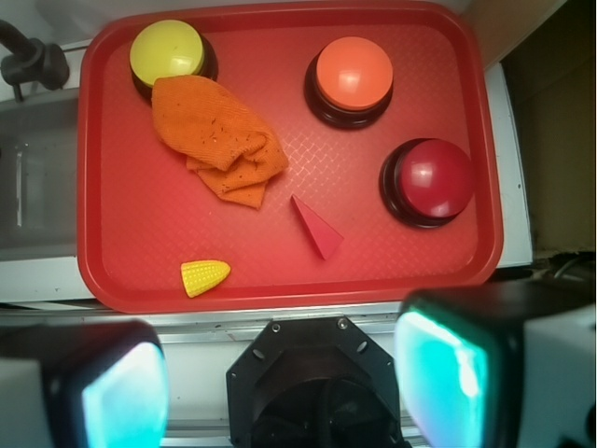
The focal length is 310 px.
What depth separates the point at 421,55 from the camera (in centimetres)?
31.4

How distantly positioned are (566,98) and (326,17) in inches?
9.86

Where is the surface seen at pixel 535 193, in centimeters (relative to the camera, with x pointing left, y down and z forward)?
(-26.8, -3.7, 30.8)

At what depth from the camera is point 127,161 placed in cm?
29.8

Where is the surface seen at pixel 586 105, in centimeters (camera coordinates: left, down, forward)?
(-27.3, -11.1, 24.1)

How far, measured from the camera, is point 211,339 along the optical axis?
293 mm

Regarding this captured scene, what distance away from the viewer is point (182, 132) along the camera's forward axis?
0.902 ft

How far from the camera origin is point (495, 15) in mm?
267

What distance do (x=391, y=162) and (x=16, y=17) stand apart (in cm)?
41.1

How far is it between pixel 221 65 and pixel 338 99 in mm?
128

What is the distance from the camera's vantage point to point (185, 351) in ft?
0.96

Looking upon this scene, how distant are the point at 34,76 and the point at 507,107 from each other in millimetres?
502

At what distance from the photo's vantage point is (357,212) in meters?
0.30

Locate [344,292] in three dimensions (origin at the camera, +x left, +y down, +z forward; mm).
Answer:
(-56, 59, 281)

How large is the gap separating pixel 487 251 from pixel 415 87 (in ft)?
0.59

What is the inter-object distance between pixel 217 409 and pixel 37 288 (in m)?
0.22

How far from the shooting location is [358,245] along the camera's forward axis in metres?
0.30

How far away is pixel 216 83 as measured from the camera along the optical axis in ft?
0.92
